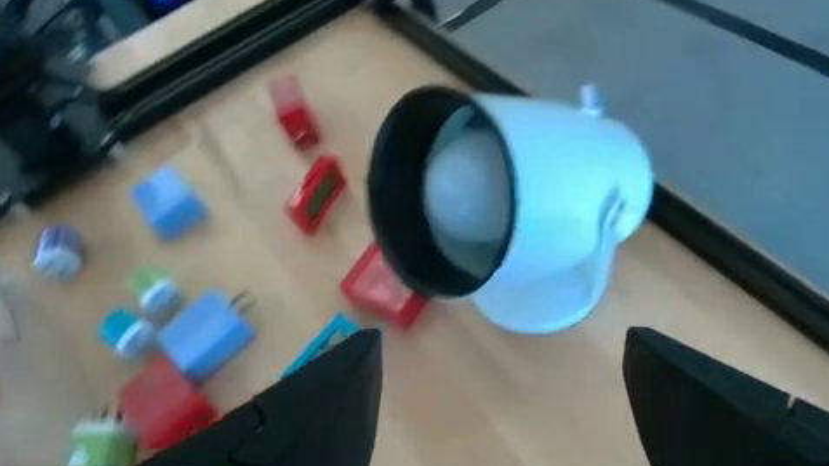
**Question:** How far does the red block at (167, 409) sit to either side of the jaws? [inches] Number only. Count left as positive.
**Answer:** +8.3

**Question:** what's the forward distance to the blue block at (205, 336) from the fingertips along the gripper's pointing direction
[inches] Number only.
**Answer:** 10.8

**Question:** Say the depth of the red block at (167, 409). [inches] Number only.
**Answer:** 15.3

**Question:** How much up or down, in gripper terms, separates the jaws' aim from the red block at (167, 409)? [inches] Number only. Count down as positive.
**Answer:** +7.0

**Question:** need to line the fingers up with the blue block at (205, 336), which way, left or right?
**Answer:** left

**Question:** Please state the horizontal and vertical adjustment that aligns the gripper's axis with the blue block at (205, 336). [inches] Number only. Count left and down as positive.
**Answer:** [+7.7, +5.7]

